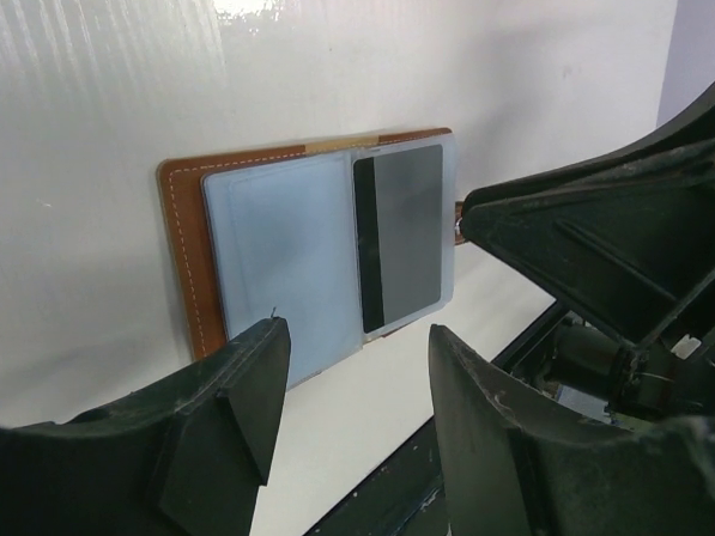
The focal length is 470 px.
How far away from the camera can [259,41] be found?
0.167 meters

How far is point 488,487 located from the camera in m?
0.067

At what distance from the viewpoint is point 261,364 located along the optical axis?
11.2cm

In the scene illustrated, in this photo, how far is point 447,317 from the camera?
30.1 cm

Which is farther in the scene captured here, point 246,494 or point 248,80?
point 248,80

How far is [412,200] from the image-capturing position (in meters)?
0.236

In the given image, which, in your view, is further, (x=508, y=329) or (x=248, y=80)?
(x=508, y=329)

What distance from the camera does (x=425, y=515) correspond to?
13.36 inches

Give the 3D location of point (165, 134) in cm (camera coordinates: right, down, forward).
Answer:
(-6.1, -4.3, 15.1)

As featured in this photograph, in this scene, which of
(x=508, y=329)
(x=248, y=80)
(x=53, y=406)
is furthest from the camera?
(x=508, y=329)

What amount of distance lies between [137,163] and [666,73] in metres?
0.638

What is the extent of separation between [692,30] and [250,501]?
0.672 meters

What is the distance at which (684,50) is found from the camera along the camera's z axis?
539 millimetres

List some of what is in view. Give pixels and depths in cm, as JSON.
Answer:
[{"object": "card holder", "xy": [283, 262], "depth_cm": 18.8}]

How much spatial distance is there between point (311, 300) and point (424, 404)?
14.4 centimetres

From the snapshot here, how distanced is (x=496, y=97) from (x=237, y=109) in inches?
7.03

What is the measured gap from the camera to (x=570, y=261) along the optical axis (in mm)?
180

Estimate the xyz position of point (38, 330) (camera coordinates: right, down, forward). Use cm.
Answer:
(-9.3, 1.8, 13.8)
